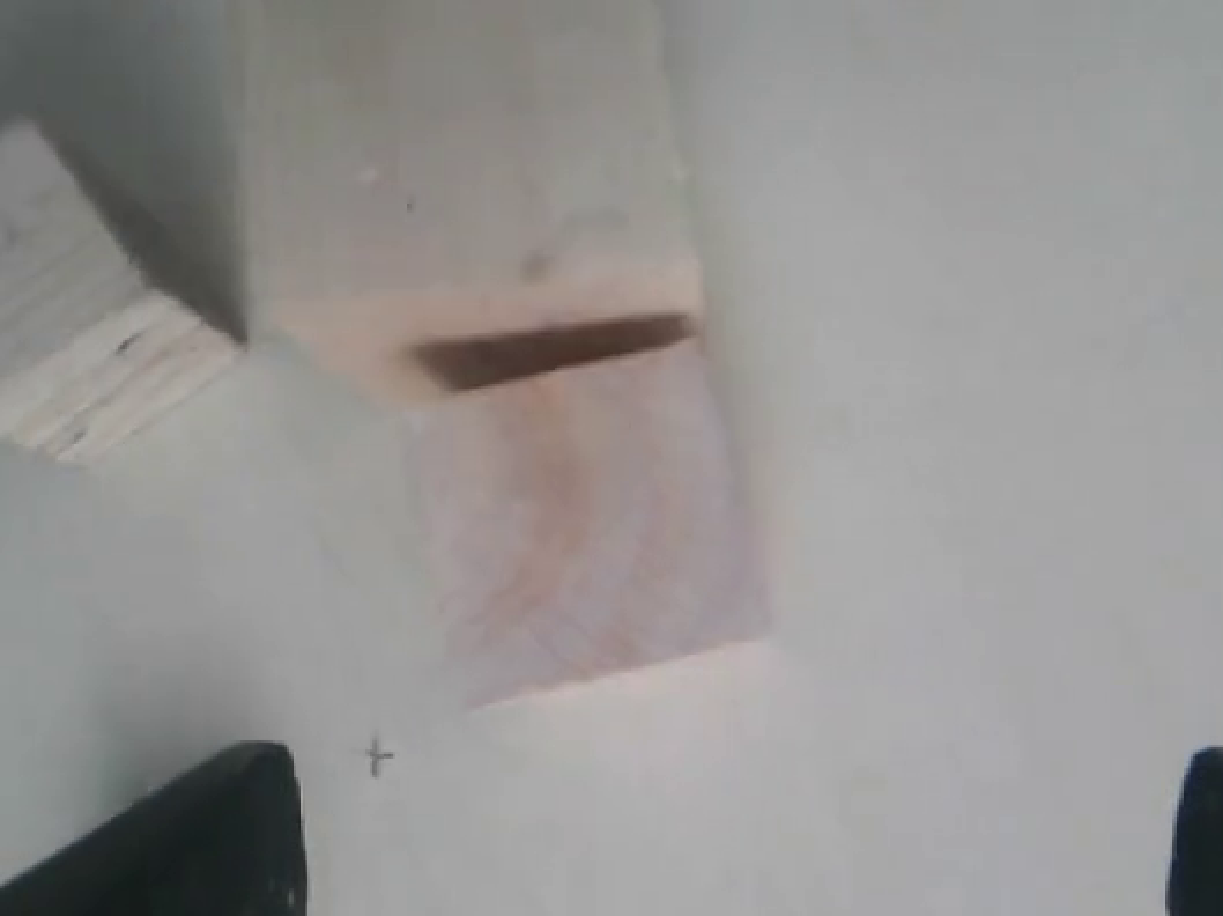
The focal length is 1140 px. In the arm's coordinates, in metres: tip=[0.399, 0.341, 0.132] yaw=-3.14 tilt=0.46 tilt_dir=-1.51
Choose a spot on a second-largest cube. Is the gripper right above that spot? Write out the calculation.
Second-largest cube: pixel (590, 521)
Going straight down, the gripper lands at: (739, 709)
Offset right in the picture ~ -0.029 m
Offset up in the picture ~ 0.039 m
Picture right, in the arm's axes = (cos(yaw), sin(yaw)) = (cos(-3.14), sin(-3.14)) = (-1.000, -0.002)
Picture up, in the arm's axes = (-sin(yaw), cos(yaw)) = (0.002, -1.000)
Move = offset right * picture right + offset up * picture up = -0.029 * (-1.000, -0.002) + 0.039 * (0.002, -1.000) = (0.029, -0.039) m
Target = tip + move = (0.399, 0.341) + (0.029, -0.039) = (0.428, 0.302) m
Length of the move = sqrt(0.029**2 + (-0.039)**2) = 0.049 m
Lined up (within 0.02 m)? 0.049 >= 0.02, so no
